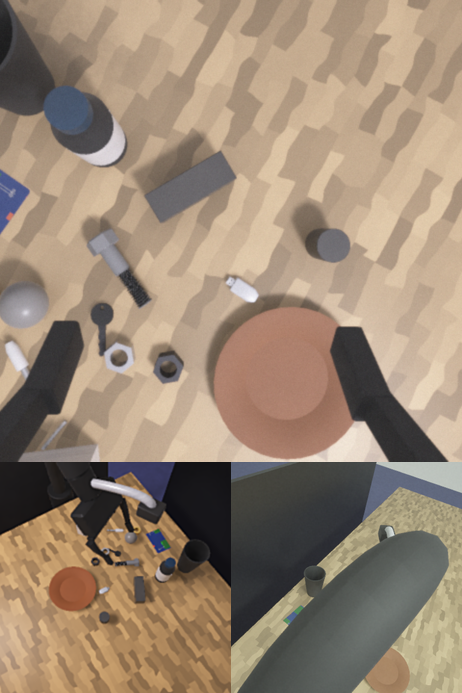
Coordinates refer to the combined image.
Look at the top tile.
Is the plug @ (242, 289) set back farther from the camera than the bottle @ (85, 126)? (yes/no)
yes
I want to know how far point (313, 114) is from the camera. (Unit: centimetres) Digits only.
38.4
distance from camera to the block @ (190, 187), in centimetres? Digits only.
33.9
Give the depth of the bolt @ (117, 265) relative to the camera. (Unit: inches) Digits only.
13.6
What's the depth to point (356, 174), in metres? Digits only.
0.390
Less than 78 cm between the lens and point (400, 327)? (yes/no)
yes
